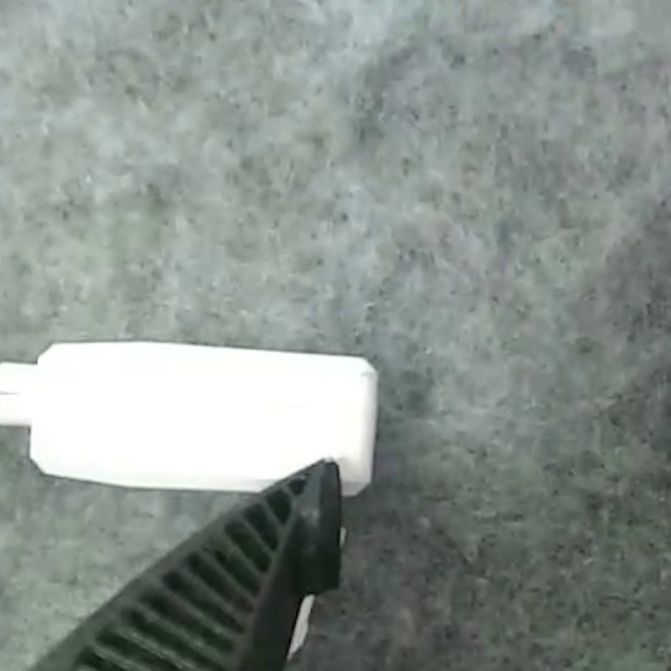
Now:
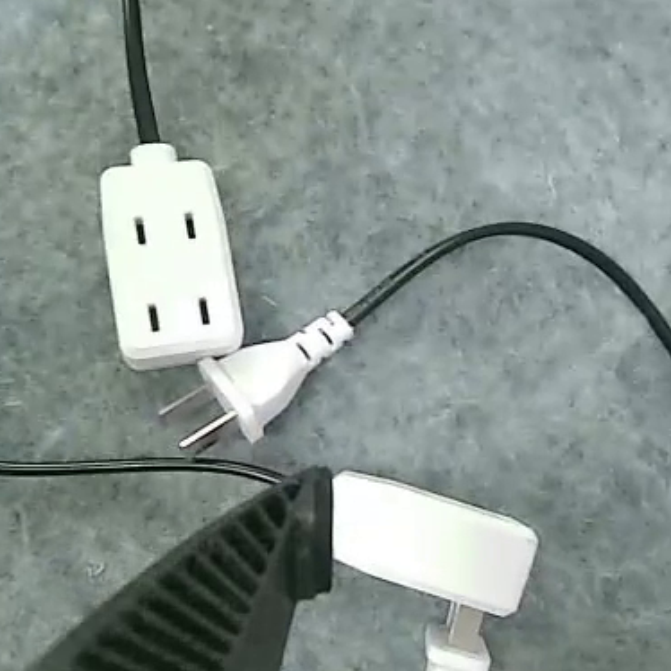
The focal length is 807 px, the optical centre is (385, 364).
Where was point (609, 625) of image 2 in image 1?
[424, 436]
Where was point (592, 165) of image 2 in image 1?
out of view
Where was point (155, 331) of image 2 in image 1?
out of view
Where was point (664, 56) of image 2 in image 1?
out of view
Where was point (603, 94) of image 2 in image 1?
out of view
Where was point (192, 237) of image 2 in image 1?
out of view
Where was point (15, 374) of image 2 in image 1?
out of view
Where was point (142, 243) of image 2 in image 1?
out of view
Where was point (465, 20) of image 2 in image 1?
out of view
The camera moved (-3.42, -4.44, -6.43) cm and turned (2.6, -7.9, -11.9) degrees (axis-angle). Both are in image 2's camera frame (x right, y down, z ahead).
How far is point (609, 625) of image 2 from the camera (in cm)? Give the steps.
Match in image 1: (424, 436)
Lens distortion: small
Corrected for the turn = (424, 436) rotated by (-2.6, 7.9, 11.9) degrees = (517, 493)
Parallax in y = 493 − 625 = -132 px
Pixels from centre = 493 − 364 = 129 px
Depth = (focal length × move down − pixels from centre × move ahead) / parallax = (807 × (-4.44) − 129 × (-6.43)) / (-132) = (-3583.08 − (-829.47)) / (-132) = -2753.61 / (-132) = 20.9 cm
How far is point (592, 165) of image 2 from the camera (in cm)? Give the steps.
Match in image 1: out of view, so can't triangulate
Estimated depth ≈ 23.1 cm
